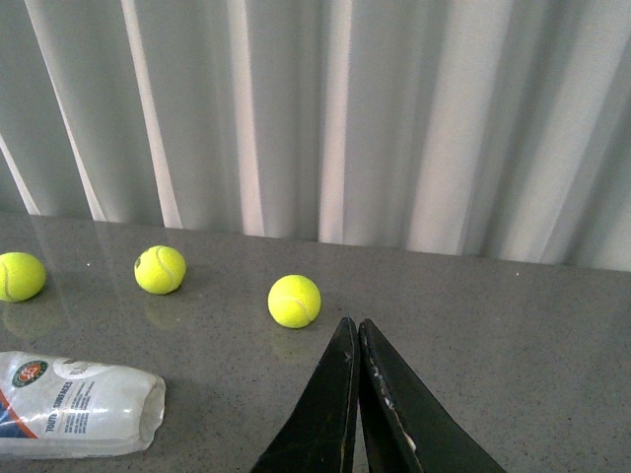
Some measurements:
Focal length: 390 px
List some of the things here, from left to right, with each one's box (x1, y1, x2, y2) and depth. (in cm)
yellow tennis ball: [0, 252, 45, 303], 50.7 cm
clear plastic tube: [0, 352, 166, 458], 32.6 cm
yellow tennis ball: [134, 245, 186, 295], 53.2 cm
yellow tennis ball: [268, 275, 321, 328], 48.3 cm

